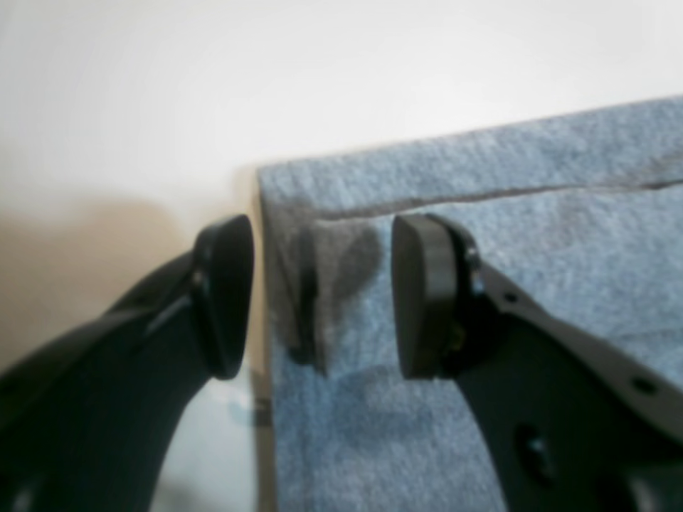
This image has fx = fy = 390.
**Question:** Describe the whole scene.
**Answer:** Two dark gripper fingers reach in from the bottom of the photo, over the corner of a folded piece of greyish-blue fabric. The fabric lies on a plain pale surface, with soft shadows on the left.

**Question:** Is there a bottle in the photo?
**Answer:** No, there is no bottle in view.

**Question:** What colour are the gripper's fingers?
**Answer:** Black or dark grey

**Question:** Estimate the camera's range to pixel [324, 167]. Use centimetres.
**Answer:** approximately 16.8 centimeters

